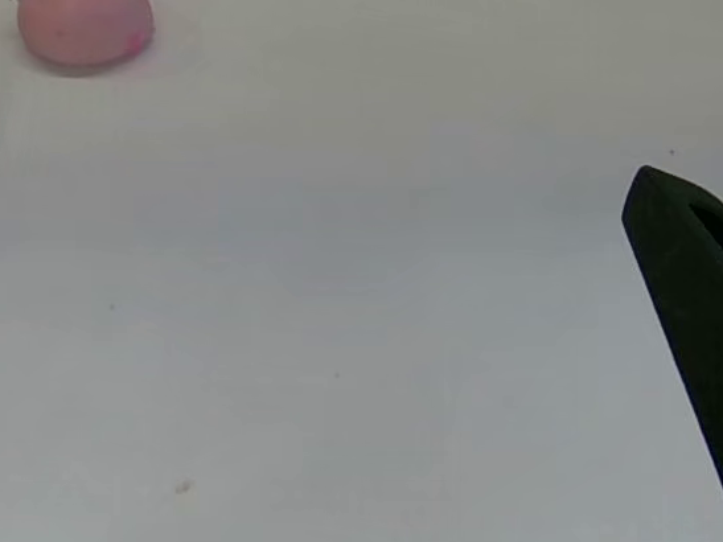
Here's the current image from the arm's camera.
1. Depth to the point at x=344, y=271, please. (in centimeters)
33.0 centimeters
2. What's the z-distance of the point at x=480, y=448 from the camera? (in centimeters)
28.8 centimeters
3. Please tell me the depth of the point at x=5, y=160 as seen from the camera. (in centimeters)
34.1 centimeters
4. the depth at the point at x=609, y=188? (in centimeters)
38.3 centimeters
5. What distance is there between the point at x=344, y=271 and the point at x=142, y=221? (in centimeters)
8.2 centimeters
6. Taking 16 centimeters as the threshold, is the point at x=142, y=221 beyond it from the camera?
yes
